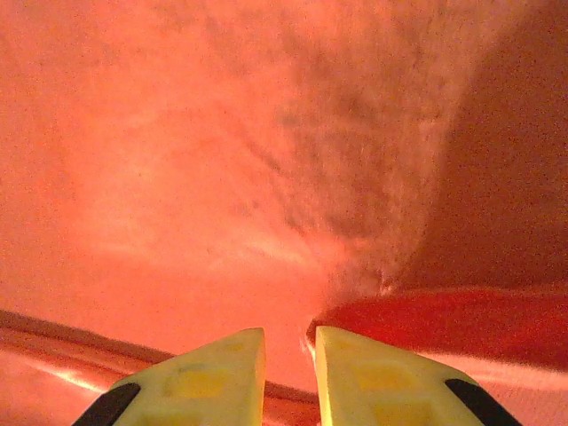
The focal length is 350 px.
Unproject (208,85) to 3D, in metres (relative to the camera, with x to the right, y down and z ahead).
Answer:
(-0.028, -0.046, 0.124)

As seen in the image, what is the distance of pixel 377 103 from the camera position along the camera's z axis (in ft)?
0.35

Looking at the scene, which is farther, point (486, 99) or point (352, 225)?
point (352, 225)

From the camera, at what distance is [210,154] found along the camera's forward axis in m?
0.13

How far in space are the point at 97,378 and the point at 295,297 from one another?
0.12 meters

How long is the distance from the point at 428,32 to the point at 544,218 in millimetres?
62

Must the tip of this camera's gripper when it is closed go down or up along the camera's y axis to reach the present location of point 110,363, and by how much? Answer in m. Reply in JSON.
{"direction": "down", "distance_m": 0.041}

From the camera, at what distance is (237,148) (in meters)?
0.13

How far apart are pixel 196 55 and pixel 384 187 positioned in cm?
8.1

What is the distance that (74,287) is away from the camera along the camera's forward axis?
17.6 centimetres

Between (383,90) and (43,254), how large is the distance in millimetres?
183

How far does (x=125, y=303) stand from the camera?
166 millimetres

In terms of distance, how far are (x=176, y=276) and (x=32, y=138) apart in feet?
0.32

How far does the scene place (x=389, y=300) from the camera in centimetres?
11.7

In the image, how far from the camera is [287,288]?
0.13 m

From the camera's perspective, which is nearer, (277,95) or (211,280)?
(277,95)

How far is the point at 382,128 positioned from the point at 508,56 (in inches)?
1.45

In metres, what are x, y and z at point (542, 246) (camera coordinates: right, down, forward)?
(0.074, 0.010, 0.099)

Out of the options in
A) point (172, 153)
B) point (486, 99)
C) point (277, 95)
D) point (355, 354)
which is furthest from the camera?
point (172, 153)

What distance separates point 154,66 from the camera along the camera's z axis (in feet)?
0.43

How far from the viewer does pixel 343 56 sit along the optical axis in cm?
10.6

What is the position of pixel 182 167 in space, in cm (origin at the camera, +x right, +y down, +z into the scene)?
(-4.1, -1.8, 13.6)

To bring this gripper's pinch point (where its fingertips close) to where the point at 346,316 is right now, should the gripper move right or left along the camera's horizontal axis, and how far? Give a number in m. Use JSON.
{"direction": "right", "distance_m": 0.020}

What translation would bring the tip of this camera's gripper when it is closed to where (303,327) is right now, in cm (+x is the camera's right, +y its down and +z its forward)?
(0.5, 0.8, 4.0)

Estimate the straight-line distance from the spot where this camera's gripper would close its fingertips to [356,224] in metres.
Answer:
0.04

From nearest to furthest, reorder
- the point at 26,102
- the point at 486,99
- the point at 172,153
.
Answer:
the point at 486,99 < the point at 172,153 < the point at 26,102
